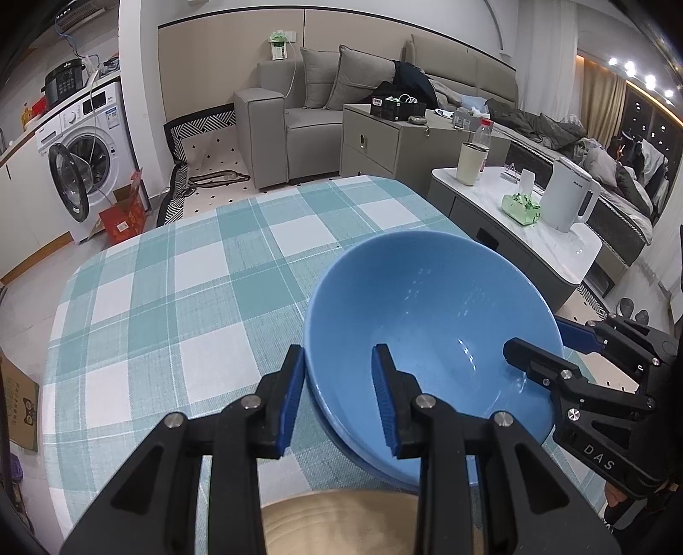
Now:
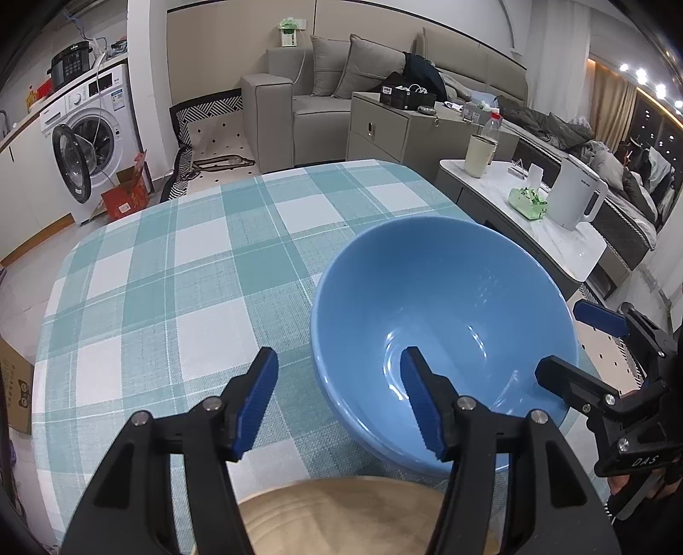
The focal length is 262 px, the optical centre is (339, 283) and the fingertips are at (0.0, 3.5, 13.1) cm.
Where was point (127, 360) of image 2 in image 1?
[135, 385]
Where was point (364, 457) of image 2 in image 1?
[364, 471]
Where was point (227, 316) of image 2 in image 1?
[228, 340]
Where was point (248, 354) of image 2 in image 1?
[249, 378]
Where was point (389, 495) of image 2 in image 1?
[388, 506]
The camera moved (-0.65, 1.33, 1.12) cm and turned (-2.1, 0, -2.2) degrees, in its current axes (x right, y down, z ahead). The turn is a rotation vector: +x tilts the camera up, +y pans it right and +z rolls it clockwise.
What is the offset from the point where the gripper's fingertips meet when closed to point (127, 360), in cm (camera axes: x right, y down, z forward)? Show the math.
Same point in image 1: (135, 385)
Lens distortion: too large to triangulate
Depth ≈ 18.7 cm
Right of the camera ≈ -20.8 cm
Down from the camera ≈ 7.6 cm
Offset = (right, down, depth) - fingertips = (-20.8, 7.6, 18.7) - (0.0, 3.5, 13.1) = (-20.8, 4.1, 5.6) cm
Between the fingers? no
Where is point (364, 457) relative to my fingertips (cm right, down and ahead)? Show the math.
Same point in image 1: (364, 471)
Lens distortion: too large to triangulate
Depth ≈ 16.3 cm
Right of the camera ≈ 1.9 cm
Down from the camera ≈ 12.9 cm
Offset = (right, down, depth) - fingertips = (1.9, 12.9, 16.3) - (0.0, 3.5, 13.1) = (1.9, 9.4, 3.2) cm
Between the fingers? no
